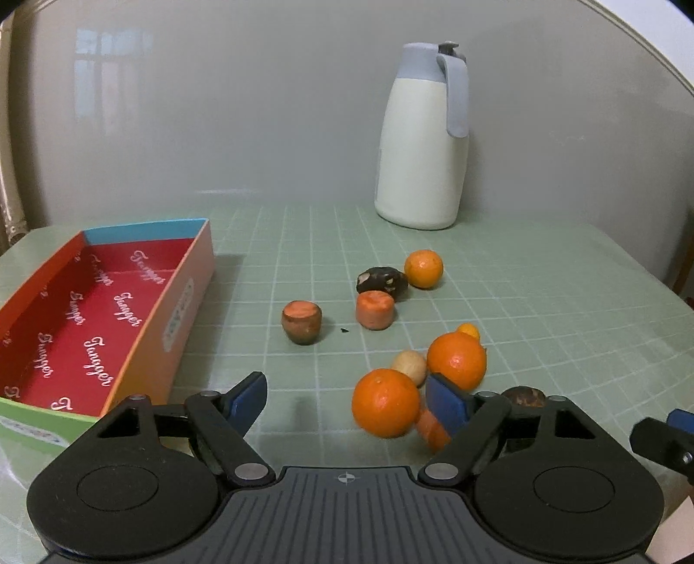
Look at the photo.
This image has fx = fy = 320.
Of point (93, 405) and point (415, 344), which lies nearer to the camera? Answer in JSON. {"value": "point (93, 405)"}
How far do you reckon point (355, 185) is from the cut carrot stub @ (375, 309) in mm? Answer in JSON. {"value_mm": 333}
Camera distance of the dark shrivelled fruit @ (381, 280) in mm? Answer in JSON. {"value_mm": 266}
